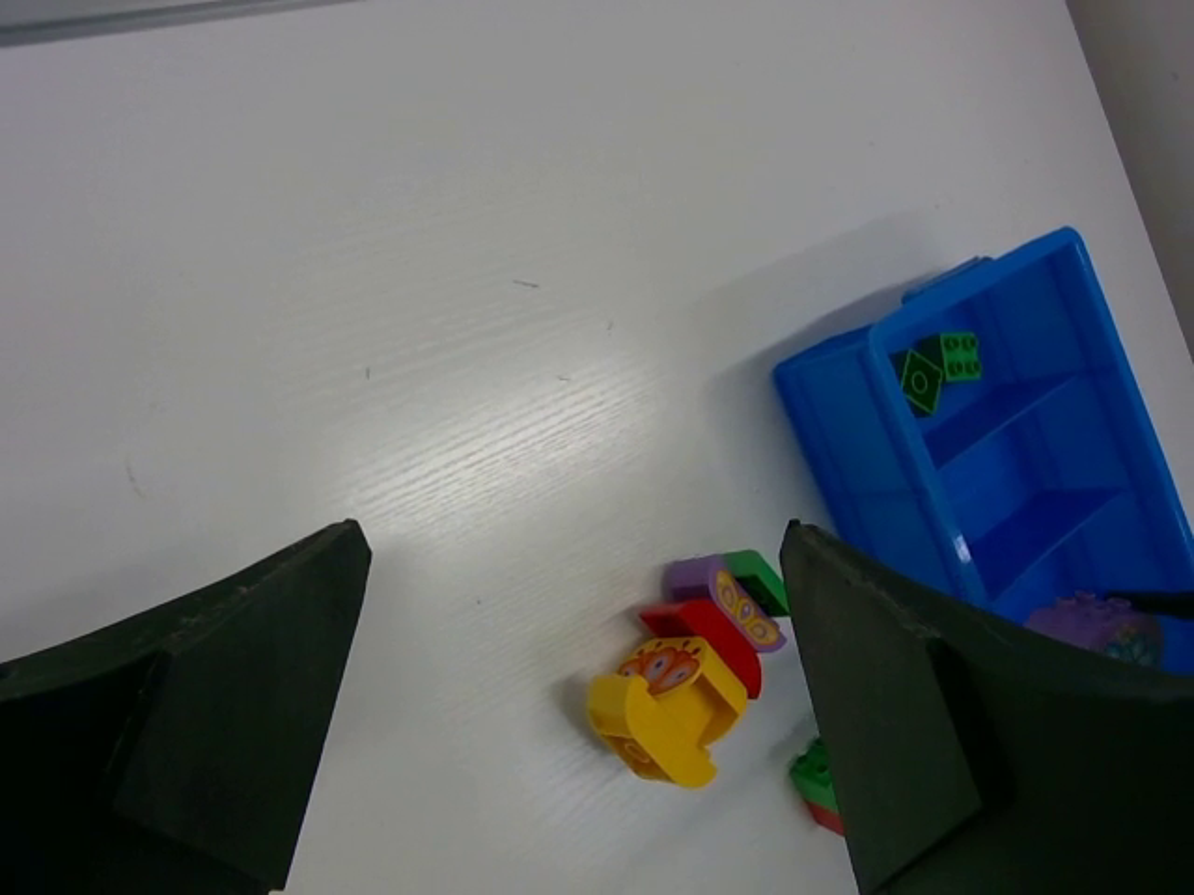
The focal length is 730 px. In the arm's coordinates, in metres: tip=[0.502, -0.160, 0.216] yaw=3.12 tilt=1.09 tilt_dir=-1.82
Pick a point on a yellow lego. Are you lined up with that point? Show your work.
Yellow lego: at (670, 724)
Where the gripper would land, going straight down: (404, 560)
Offset right in the image ≈ 0.112 m
Offset up in the image ≈ -0.073 m
Image right, in the arm's axes = (cos(yaw), sin(yaw)) = (cos(3.12), sin(3.12)) = (-1.000, 0.022)
Image up, in the arm's axes = (-sin(yaw), cos(yaw)) = (-0.022, -1.000)
Move = offset right · image right + offset up · image up = 0.112 · (-1.000, 0.022) + (-0.073) · (-0.022, -1.000) = (-0.110, 0.075) m
New position = tip + move = (0.502, -0.160) + (-0.110, 0.075) = (0.392, -0.085) m
Length of the move = √((-0.110)² + 0.075²) = 0.133 m
Lined up (within 0.02 m)? 0.133 ≥ 0.02, so no
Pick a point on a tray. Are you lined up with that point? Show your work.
Tray: at (840, 399)
Where the gripper would land, going straight down: (404, 560)
Offset right in the image ≈ 0.219 m
Offset up in the image ≈ 0.086 m
Image right, in the arm's axes = (cos(yaw), sin(yaw)) = (cos(3.12), sin(3.12)) = (-1.000, 0.022)
Image up, in the arm's axes = (-sin(yaw), cos(yaw)) = (-0.022, -1.000)
Move = offset right · image right + offset up · image up = 0.219 · (-1.000, 0.022) + 0.086 · (-0.022, -1.000) = (-0.221, -0.081) m
New position = tip + move = (0.502, -0.160) + (-0.221, -0.081) = (0.281, -0.241) m
Length of the move = √((-0.221)² + (-0.081)²) = 0.235 m
Lined up (within 0.02 m)? 0.235 ≥ 0.02, so no
